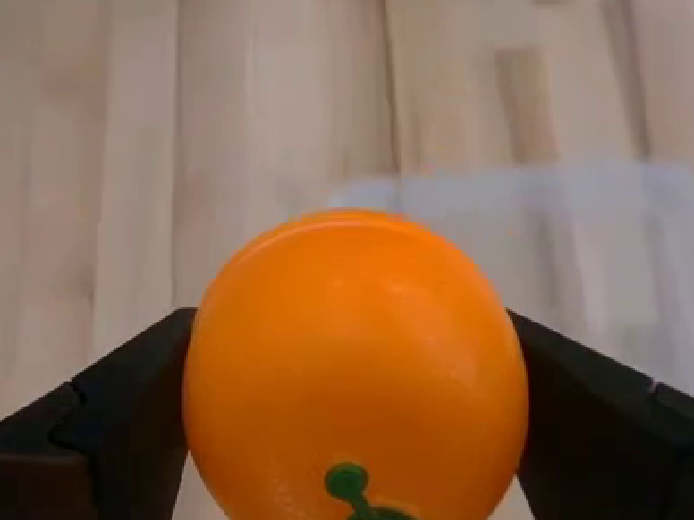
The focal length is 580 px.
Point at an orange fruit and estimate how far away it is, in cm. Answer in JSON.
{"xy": [356, 392], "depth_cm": 7.4}
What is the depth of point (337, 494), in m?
0.07
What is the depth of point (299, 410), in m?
0.07
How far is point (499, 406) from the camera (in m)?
0.08
